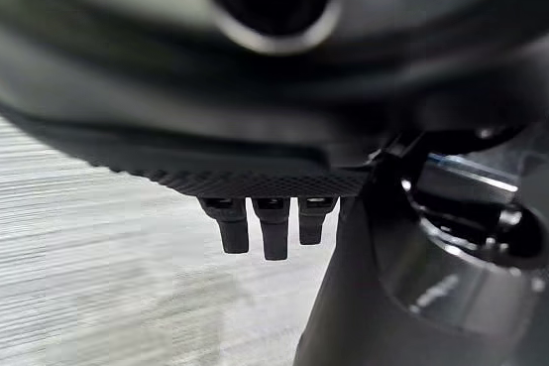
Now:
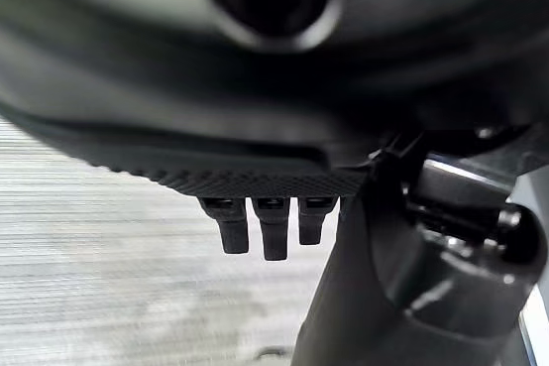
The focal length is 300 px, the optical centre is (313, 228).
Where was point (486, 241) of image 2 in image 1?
on the gripper
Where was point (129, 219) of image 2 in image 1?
out of view
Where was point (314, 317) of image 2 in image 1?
on the gripper
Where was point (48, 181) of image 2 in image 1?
out of view
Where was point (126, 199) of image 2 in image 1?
out of view
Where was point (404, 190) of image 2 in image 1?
on the gripper
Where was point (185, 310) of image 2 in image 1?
out of view
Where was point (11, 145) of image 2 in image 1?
out of view
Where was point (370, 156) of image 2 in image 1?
on the gripper
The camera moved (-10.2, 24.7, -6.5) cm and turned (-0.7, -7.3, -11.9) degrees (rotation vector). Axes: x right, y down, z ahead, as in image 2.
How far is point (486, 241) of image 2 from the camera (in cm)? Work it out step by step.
In image 1: it moves with the camera, so can't triangulate
Depth by eye ≈ 5.6 cm
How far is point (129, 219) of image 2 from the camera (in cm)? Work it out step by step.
In image 1: out of view, so can't triangulate
Depth by eye ≈ 58.5 cm
